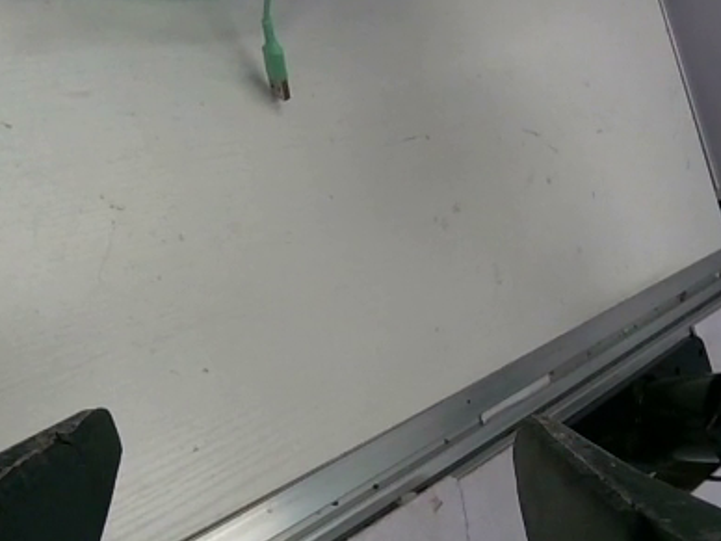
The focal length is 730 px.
Please tell me whether the small straight plug at pixel (279, 82) or the brushed metal rail at pixel (502, 406) is farther from the camera. brushed metal rail
Where along the depth axis is the point at (10, 41), counting from the camera, in cm? Leave out the unit. 32.6
Please report the distance between the lens and the point at (171, 540). Report lengths in cm. Leave out the unit. 32.1
Estimate the distance from the camera to the point at (474, 495). Report lengths in cm. Leave out the unit. 43.4
What's the camera's distance to the point at (443, 30), in cm? Leave out the unit. 49.8
